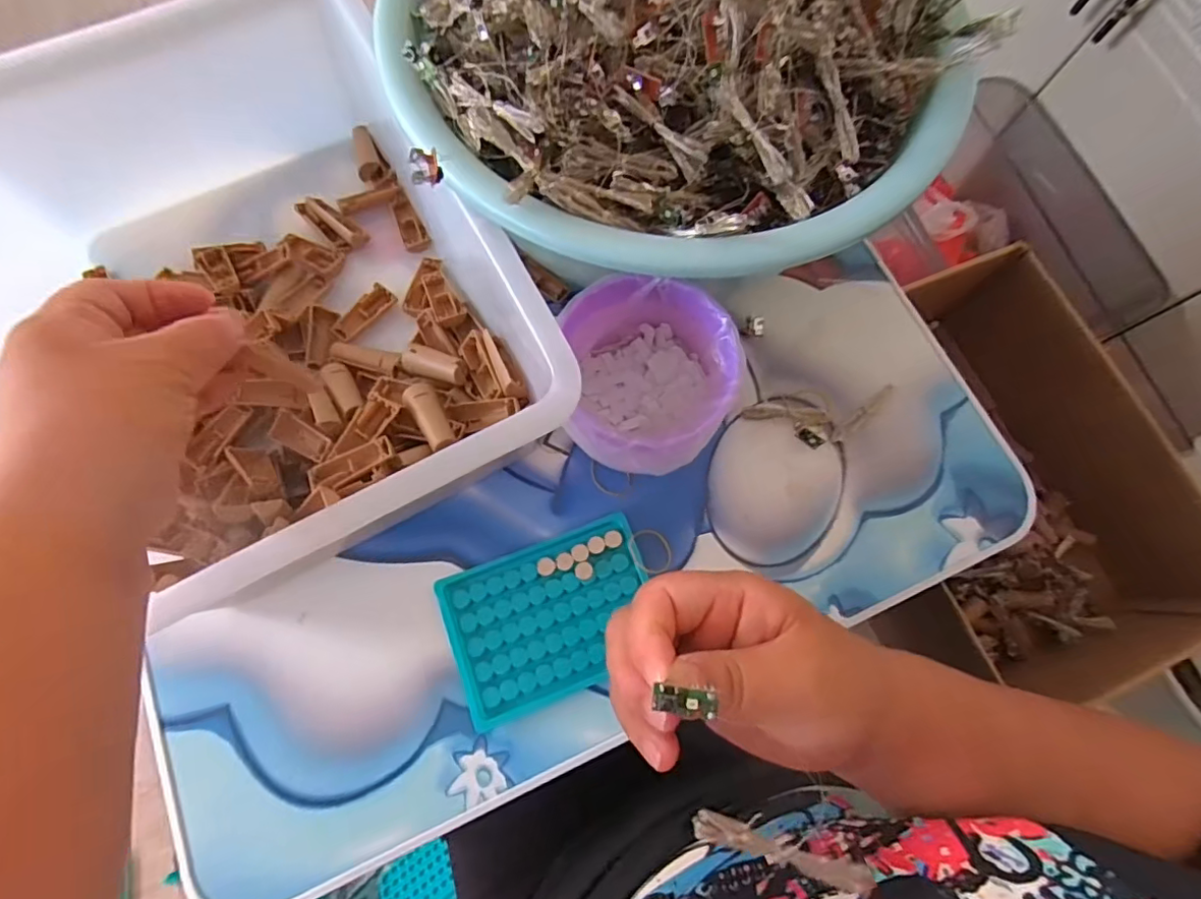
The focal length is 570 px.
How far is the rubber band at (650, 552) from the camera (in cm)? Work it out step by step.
Edges: (647, 529), (663, 572)
Physical size: about 3.1 cm
Apparent size = sqrt((663 - 647)^2 + (572 - 529)^2) = 46 px
Depth = focal length * physical size / apparent size = 570 * 3.1 / 46 = 38.4 cm
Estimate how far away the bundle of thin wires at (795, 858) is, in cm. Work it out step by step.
Edges: (692, 821), (876, 886)
Physical size: about 7.0 cm
Apparent size = sqrt((876 - 692)^2 + (886 - 821)^2) = 195 px
Depth = focal length * physical size / apparent size = 570 * 7.0 / 195 = 20.5 cm
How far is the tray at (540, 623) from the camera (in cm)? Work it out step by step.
Edges: (450, 648), (647, 573)
Physical size: about 13.4 cm
Apparent size = sqrt((647 - 450)^2 + (648 - 573)^2) = 211 px
Depth = focal length * physical size / apparent size = 570 * 13.4 / 211 = 36.2 cm
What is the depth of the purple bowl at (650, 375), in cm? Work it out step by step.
Edges: (652, 277), (652, 475)
Physical size: about 13.0 cm
Apparent size = 475 - 277 = 198 px
Depth = focal length * physical size / apparent size = 570 * 13.0 / 198 = 37.4 cm
